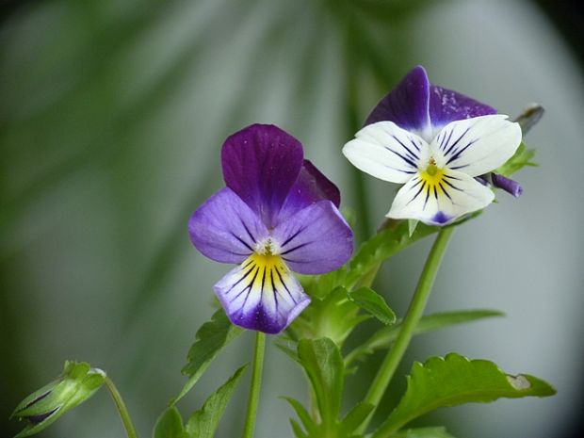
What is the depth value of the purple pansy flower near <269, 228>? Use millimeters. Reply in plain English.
The depth is 132 millimetres.
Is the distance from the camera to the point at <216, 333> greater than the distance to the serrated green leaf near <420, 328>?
Nope.
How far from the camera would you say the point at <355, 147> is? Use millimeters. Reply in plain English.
About 131 millimetres from the camera.
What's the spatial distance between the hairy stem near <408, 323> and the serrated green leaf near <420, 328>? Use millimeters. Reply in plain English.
Estimated: 13 millimetres.
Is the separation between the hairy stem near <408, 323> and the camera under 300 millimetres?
Yep.
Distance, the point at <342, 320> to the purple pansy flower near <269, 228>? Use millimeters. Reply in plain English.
It comes to 23 millimetres.
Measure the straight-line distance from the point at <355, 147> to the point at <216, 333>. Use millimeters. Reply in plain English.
Roughly 27 millimetres.
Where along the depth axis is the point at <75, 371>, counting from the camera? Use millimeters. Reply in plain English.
131 millimetres, roughly.
